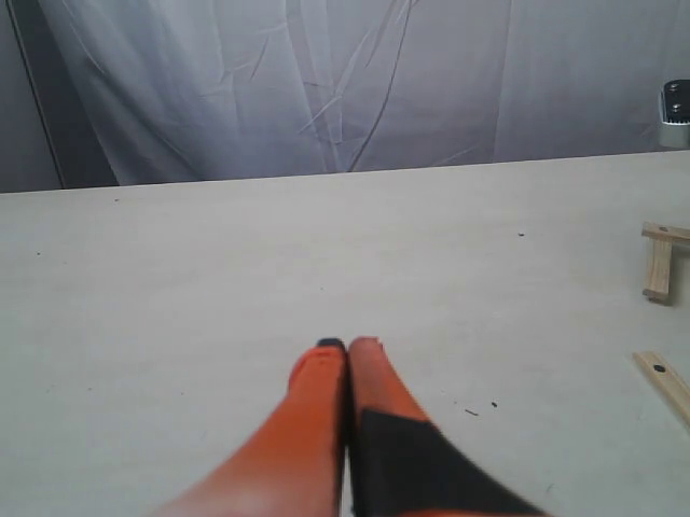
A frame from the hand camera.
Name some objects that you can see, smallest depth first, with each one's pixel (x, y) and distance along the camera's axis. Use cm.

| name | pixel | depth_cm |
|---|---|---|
| wooden block | [670, 383] | 36.2 |
| wooden block | [657, 288] | 46.3 |
| wooden block | [653, 231] | 52.7 |

